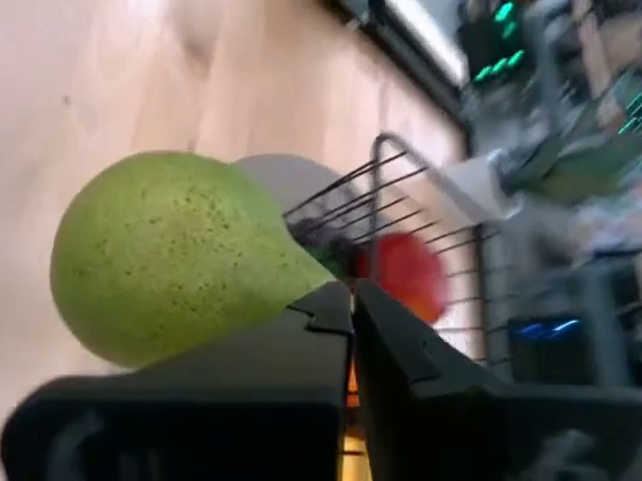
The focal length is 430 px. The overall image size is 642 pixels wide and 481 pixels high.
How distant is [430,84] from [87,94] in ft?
1.76

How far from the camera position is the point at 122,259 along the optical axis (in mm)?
103

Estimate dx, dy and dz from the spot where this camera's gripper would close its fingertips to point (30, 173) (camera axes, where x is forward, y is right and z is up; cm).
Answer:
(12.5, -16.8, 5.8)

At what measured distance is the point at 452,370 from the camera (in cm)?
7.0

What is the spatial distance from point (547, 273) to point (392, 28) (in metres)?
3.10

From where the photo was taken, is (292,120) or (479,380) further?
(292,120)

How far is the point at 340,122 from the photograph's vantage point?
0.50m

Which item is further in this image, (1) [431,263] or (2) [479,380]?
(1) [431,263]

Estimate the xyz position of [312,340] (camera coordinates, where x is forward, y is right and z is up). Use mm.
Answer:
(73, -2, -17)

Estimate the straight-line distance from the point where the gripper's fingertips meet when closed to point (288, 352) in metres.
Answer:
0.04

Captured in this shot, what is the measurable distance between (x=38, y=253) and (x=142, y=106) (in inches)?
5.08

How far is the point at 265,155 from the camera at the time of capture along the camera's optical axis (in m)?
0.38

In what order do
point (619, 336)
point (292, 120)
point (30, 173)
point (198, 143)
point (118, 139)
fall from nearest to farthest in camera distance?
point (30, 173) < point (118, 139) < point (198, 143) < point (292, 120) < point (619, 336)

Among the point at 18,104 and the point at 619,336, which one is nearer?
the point at 18,104

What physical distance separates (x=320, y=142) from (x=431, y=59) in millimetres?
358

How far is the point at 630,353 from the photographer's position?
107.67 inches

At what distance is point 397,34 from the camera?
25.01 inches

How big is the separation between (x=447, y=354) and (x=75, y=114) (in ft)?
0.90

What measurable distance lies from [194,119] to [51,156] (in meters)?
0.12

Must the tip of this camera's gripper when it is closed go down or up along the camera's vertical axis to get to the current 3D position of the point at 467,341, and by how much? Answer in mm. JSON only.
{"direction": "down", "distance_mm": 119}

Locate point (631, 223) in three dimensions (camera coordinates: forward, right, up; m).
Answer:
(3.175, 2.165, 0.116)

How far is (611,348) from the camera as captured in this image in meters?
2.72

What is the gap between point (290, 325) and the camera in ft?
0.26

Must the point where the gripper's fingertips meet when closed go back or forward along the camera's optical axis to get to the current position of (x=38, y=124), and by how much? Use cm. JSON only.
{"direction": "forward", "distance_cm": 13.4}

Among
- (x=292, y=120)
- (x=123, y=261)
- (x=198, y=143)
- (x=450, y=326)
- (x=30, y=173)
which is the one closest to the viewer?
(x=123, y=261)

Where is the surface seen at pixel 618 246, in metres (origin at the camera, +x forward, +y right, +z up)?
(3.132, 2.047, -0.043)

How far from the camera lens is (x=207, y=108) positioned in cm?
34.9
